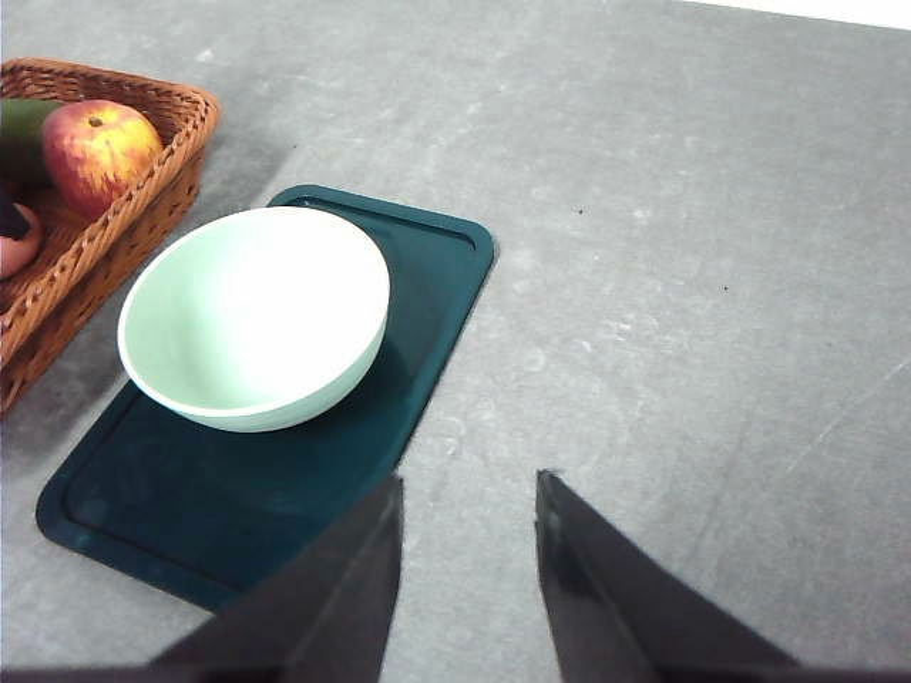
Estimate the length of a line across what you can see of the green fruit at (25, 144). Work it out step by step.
Actual span ≈ 5.5 cm
Opposite edges: (22, 181), (30, 99)
Span in the image = √((30 - 22)² + (181 - 99)²) = 82 px
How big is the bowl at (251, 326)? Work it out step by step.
Actual span ≈ 12.5 cm
Opposite edges: (120, 319), (385, 319)
Span in the image = 385 - 120 = 265 px
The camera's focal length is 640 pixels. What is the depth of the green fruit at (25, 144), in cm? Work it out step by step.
Depth = focal length × actual span / span in the image = 640 × 5.5 / 82 = 42.9 cm
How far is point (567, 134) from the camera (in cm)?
48.9
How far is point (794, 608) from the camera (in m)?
0.287
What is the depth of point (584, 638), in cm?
8.9
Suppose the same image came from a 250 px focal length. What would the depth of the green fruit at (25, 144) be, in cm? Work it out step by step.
Depth = focal length × actual span / span in the image = 250 × 5.5 / 82 = 16.8 cm
